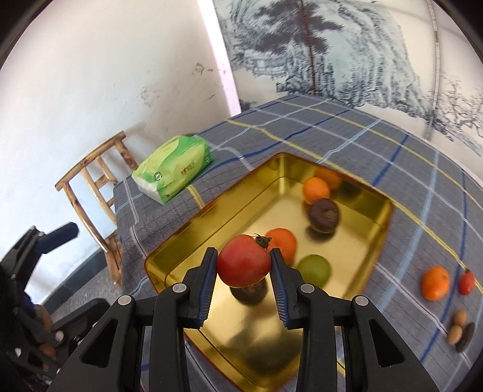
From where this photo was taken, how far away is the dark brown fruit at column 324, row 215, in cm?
About 19.7 centimeters

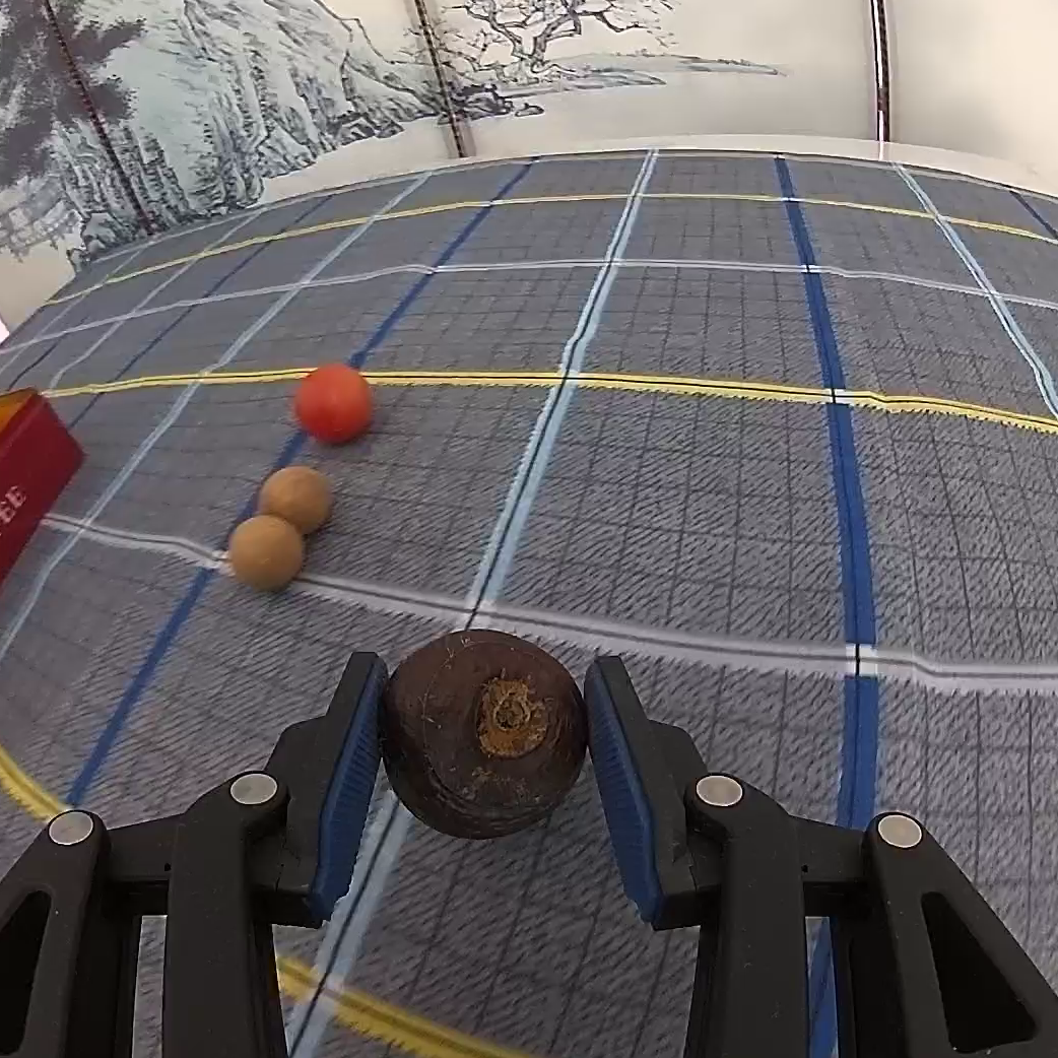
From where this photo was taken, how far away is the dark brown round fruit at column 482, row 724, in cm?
About 10.7 centimeters

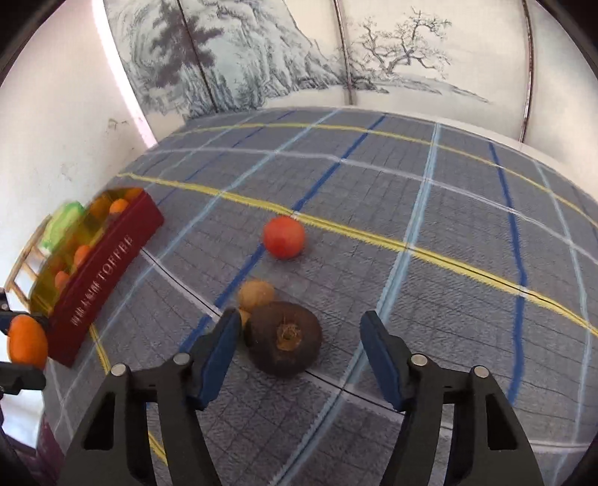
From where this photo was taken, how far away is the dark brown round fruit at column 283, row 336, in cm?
About 10.6 centimeters

